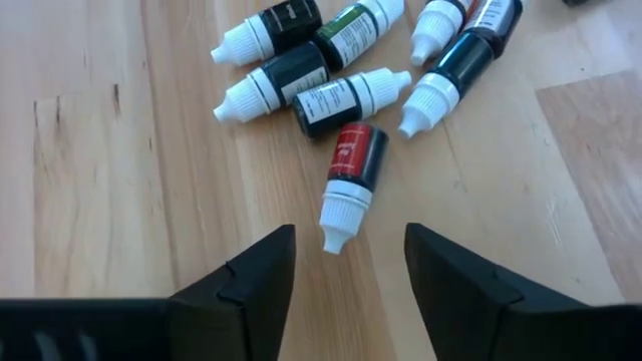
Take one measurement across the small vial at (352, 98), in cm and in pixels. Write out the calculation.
Actual span ≈ 5.0 cm
Edge pixels: (297, 119), (411, 77)
Span in the image = sqrt((411 - 297)^2 + (119 - 77)^2) = 121 px
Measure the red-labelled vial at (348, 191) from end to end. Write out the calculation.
Actual span ≈ 4.9 cm
Edge pixels: (331, 253), (367, 124)
Span in the image = sqrt((367 - 331)^2 + (253 - 124)^2) = 134 px
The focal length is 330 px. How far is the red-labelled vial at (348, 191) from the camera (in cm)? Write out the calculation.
Distance = focal length * actual span / span in the image = 330 * 4.9 / 134 = 12.1 cm
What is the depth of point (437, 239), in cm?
9.1
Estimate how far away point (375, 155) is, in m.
0.118
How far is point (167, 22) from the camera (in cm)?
15.4
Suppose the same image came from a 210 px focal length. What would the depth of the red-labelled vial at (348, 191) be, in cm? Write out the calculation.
Distance = focal length * actual span / span in the image = 210 * 4.9 / 134 = 7.7 cm
